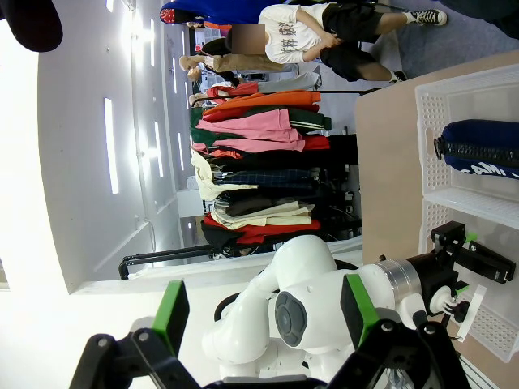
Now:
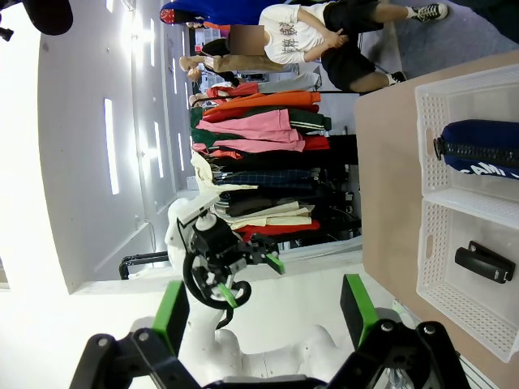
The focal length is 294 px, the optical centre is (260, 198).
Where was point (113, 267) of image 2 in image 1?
[113, 267]
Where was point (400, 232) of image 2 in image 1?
[400, 232]
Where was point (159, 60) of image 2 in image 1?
[159, 60]
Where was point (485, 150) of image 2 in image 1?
[485, 150]
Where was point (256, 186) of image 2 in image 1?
[256, 186]
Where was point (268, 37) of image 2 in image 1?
[268, 37]
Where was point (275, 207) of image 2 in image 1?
[274, 207]
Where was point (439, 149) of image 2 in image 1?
[440, 149]
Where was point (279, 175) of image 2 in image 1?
[279, 175]
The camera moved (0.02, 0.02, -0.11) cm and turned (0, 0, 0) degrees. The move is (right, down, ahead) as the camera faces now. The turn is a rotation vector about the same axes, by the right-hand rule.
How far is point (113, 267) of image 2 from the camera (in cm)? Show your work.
Same point in image 1: (113, 267)
Lens distortion: too large to triangulate
Depth ≈ 268.2 cm
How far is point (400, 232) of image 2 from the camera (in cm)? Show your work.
Same point in image 1: (400, 232)
Lens distortion: too large to triangulate
Depth ≈ 73.0 cm
